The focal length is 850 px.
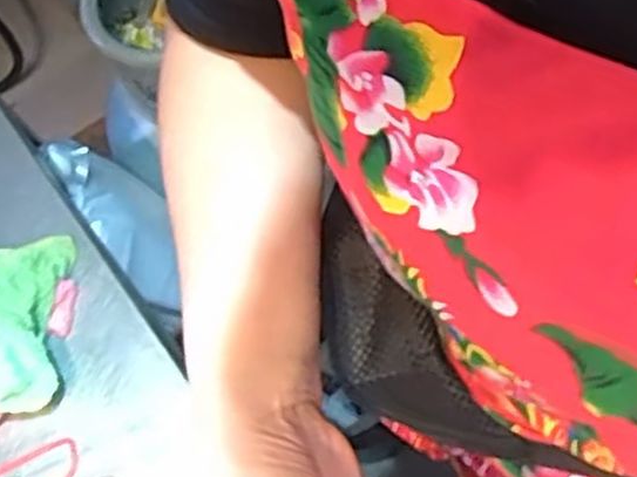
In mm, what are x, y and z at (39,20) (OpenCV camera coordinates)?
(-581, -462, 1853)

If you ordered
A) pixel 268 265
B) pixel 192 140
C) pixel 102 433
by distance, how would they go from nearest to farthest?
pixel 268 265, pixel 192 140, pixel 102 433

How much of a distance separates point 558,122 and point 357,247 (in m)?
0.231

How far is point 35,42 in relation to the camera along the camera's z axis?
182.0 cm

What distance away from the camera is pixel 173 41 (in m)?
0.445

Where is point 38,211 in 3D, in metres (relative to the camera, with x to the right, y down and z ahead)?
(-0.212, -0.022, 0.686)

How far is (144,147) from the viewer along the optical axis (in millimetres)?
1058

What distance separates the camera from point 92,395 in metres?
0.613

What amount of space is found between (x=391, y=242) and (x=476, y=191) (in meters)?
0.049

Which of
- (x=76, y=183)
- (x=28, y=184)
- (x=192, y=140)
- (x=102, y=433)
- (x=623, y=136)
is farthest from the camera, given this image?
(x=76, y=183)

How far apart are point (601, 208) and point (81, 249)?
506mm

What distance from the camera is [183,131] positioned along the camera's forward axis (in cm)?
43.0

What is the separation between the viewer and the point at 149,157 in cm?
105.6

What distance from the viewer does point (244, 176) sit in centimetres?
41.9

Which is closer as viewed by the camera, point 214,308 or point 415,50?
point 415,50

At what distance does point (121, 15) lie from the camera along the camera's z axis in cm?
95.2

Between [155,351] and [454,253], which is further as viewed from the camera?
[155,351]

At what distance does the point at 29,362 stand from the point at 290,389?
0.289 m

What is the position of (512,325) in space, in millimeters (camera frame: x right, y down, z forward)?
(61, 27, 263)

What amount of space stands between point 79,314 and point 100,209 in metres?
0.238

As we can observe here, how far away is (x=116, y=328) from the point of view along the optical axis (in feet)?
2.041

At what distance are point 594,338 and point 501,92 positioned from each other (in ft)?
0.262

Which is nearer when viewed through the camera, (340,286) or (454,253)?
(454,253)
